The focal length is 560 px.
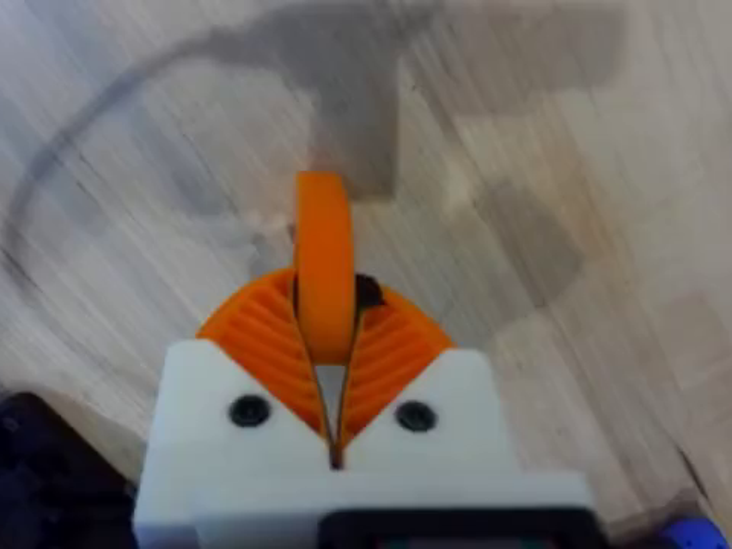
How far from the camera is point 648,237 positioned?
0.888ft

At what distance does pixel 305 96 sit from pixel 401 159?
0.049 meters

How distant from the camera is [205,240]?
253mm

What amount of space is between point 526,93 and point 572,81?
0.019 metres

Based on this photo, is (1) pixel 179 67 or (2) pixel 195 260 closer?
(1) pixel 179 67

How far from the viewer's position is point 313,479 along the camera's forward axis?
110 mm

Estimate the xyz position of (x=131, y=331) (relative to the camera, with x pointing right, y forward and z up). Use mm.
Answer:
(-117, 270, -29)

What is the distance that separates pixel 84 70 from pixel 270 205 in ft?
0.306

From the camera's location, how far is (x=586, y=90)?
0.782ft

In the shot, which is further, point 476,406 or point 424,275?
point 424,275

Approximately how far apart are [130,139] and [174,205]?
3.3 centimetres

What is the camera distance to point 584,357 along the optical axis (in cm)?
29.8

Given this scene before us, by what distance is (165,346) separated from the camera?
275mm

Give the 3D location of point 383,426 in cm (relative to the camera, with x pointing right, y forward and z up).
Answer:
(0.4, 13.7, -3.7)

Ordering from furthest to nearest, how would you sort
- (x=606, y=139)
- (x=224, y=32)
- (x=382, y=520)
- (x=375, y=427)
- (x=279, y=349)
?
(x=606, y=139) > (x=224, y=32) > (x=279, y=349) > (x=375, y=427) > (x=382, y=520)

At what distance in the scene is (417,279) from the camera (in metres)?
0.271

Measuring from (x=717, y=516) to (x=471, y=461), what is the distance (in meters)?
0.314

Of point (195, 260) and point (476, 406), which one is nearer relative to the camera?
point (476, 406)

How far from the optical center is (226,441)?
0.420 feet

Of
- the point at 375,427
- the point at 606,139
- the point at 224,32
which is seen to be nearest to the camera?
the point at 375,427

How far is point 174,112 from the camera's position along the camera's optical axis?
227 mm

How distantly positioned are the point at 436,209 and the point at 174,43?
0.131 metres

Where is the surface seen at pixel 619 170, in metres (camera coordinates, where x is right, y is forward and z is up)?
(0.112, 0.255, 0.046)
